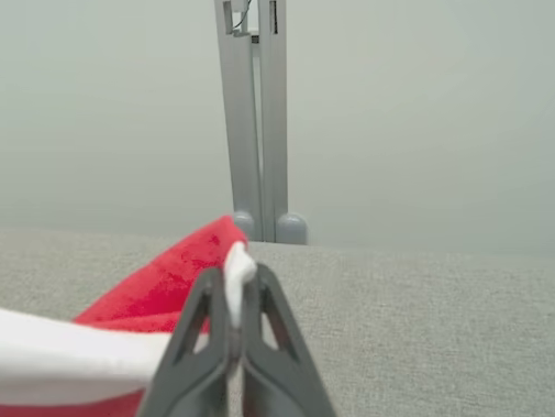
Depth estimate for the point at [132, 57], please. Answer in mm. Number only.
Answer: 662
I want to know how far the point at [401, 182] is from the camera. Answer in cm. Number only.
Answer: 67.8
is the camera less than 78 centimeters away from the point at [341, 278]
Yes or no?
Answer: yes
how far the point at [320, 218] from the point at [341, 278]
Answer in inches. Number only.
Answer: 13.8
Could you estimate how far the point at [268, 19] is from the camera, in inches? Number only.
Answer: 24.3
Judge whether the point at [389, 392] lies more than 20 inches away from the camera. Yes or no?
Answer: no
